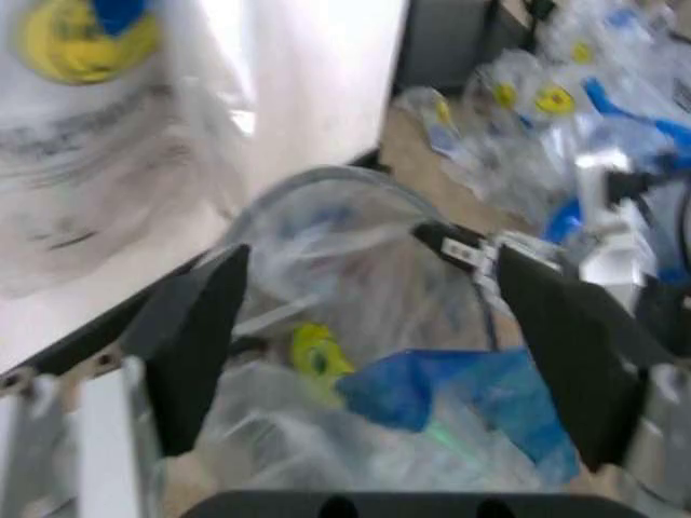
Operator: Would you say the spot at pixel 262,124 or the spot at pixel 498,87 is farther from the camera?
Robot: The spot at pixel 498,87
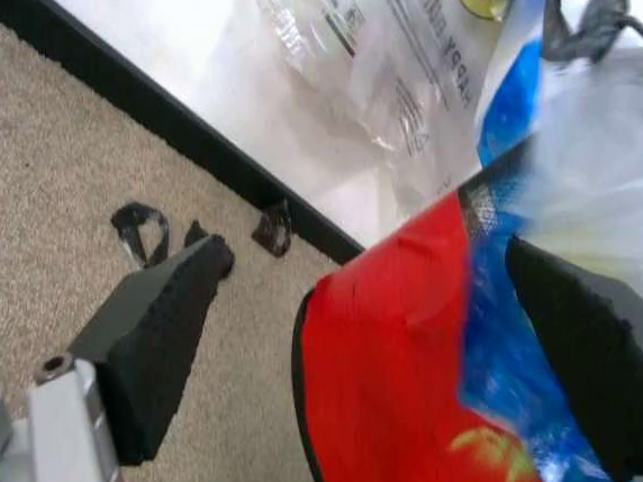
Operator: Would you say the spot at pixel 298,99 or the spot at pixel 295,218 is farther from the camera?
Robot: The spot at pixel 295,218
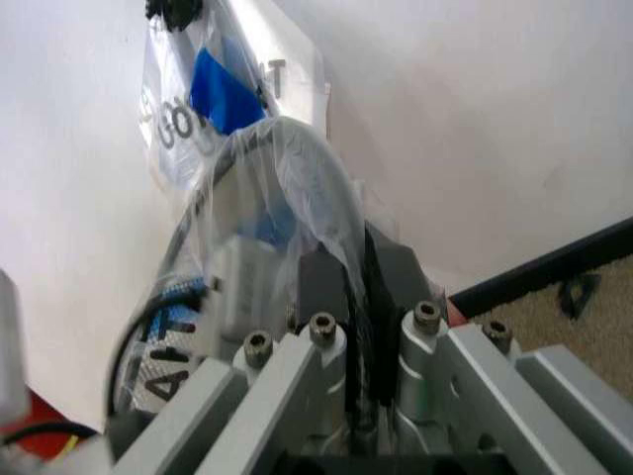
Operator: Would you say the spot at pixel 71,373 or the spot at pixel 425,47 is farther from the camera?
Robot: The spot at pixel 71,373
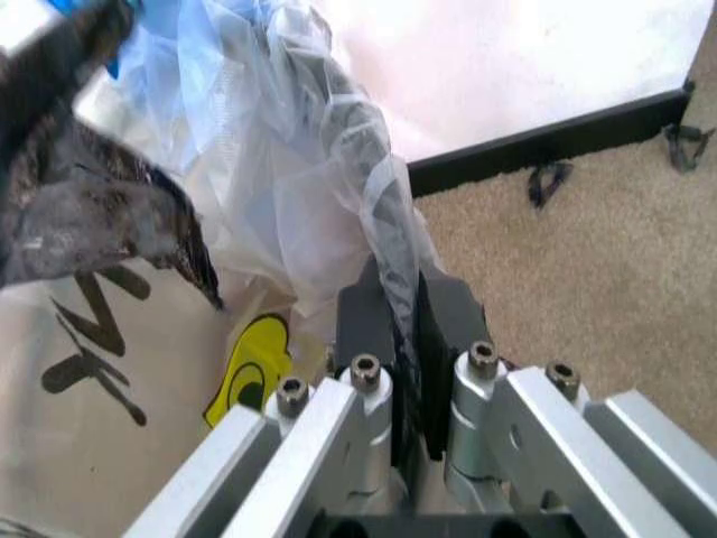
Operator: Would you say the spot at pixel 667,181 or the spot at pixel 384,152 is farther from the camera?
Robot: The spot at pixel 667,181
